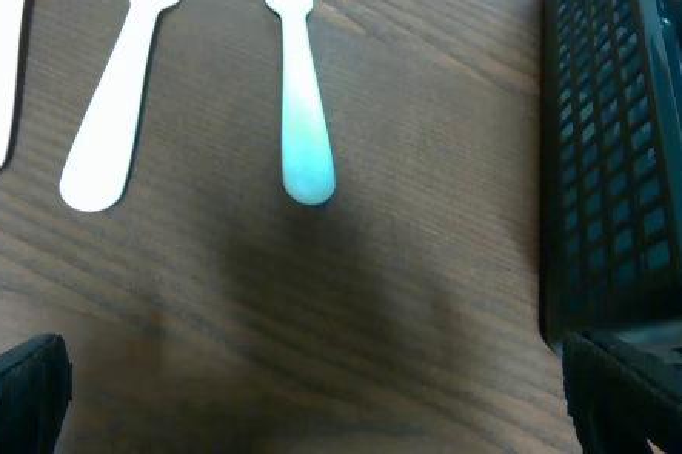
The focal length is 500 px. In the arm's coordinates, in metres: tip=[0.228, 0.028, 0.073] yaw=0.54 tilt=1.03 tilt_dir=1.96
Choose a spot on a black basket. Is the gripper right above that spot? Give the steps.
Black basket: pixel (647, 14)
Where the gripper would land: (256, 410)
Error right in the image ≈ 0.127 m
Error up in the image ≈ 0.134 m
Image right, in the arm's axes = (cos(yaw), sin(yaw)) = (cos(0.54), sin(0.54)) = (0.858, 0.514)
Image up, in the arm's axes = (-sin(yaw), cos(yaw)) = (-0.514, 0.858)
Move = error right × image right + error up × image up = 0.127 × (0.858, 0.514) + 0.134 × (-0.514, 0.858) = (0.040, 0.180) m
Target = tip + move = (0.228, 0.028) + (0.040, 0.180) = (0.268, 0.208) m
Length of the move = √(0.040² + 0.180²) = 0.184 m
Lined up (within 0.02 m)? 0.184 ≥ 0.02, so no
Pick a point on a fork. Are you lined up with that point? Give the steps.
Fork: pixel (99, 160)
Where the gripper would land: (256, 410)
Error right in the image ≈ -0.070 m
Error up in the image ≈ 0.086 m
Image right, in the arm's axes = (cos(yaw), sin(yaw)) = (cos(0.54), sin(0.54)) = (0.858, 0.514)
Image up, in the arm's axes = (-sin(yaw), cos(yaw)) = (-0.514, 0.858)
Move = error right × image right + error up × image up = -0.070 × (0.858, 0.514) + 0.086 × (-0.514, 0.858) = (-0.104, 0.038) m
Target = tip + move = (0.228, 0.028) + (-0.104, 0.038) = (0.124, 0.066) m
Length of the move = √((-0.104)² + 0.038²) = 0.111 m
Lined up (within 0.02 m)? 0.111 ≥ 0.02, so no
